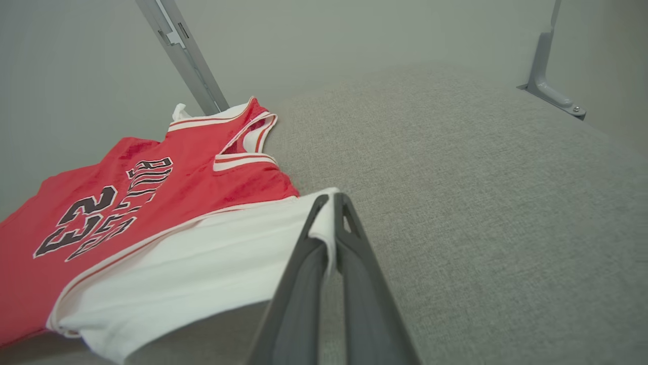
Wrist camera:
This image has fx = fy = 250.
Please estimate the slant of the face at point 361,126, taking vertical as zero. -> ~90 degrees
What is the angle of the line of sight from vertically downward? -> ~47 degrees
